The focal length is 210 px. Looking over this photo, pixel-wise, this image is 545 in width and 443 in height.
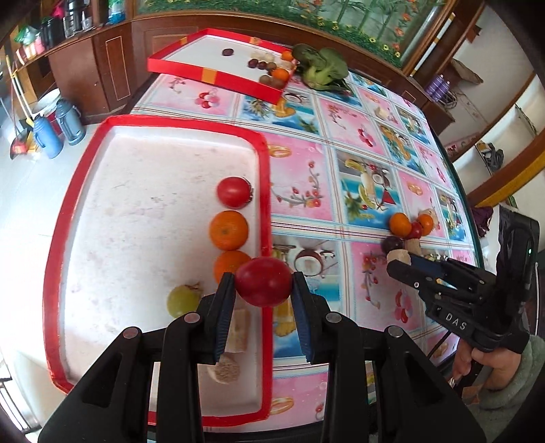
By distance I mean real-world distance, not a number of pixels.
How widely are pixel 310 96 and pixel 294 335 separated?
40.0cm

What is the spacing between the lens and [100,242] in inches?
6.20

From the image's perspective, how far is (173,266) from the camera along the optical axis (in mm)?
173

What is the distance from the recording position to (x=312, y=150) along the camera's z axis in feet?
0.92

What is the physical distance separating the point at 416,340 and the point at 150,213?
14.46 inches

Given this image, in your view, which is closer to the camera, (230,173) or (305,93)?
(230,173)

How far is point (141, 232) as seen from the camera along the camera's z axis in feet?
0.57

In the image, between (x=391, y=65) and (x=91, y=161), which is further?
(x=391, y=65)

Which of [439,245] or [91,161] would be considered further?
[439,245]

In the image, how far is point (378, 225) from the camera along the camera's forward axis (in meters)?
0.26

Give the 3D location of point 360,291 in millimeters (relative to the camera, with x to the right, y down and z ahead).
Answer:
(113, 79, 214)

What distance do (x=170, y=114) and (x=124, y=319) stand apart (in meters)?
0.26

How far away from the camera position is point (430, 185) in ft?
1.14

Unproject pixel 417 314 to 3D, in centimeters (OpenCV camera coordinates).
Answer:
(22.2, 12.9, 21.8)

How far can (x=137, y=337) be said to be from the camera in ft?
0.21

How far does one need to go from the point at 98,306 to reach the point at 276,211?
0.21 m

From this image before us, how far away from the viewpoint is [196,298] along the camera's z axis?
0.15 meters

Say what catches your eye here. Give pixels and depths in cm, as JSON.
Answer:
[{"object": "tomato", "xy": [264, 281], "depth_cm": 10.4}, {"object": "red tray", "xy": [160, 126], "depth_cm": 20.9}]
